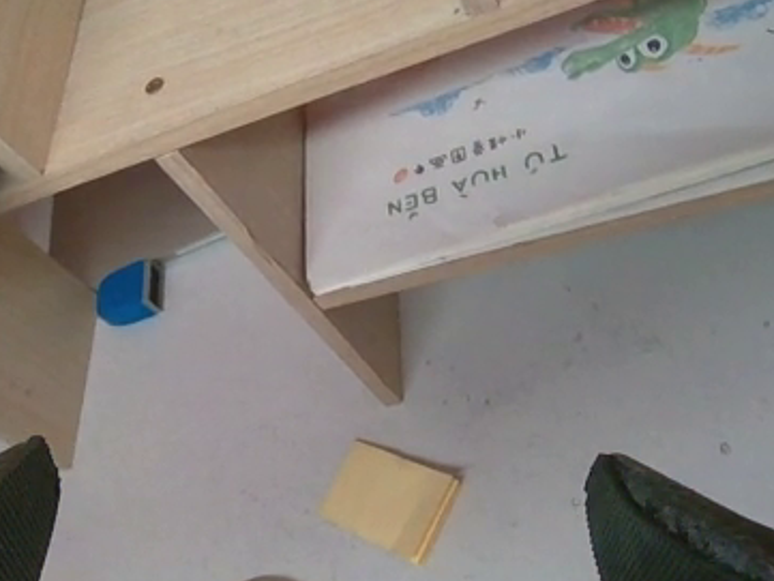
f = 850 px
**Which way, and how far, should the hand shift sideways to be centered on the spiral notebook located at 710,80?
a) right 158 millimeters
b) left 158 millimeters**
a

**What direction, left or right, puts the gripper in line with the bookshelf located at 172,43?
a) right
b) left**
b

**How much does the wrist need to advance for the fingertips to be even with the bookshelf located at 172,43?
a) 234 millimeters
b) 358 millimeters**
a

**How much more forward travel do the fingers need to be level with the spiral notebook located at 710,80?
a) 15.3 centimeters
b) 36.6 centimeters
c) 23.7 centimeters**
c

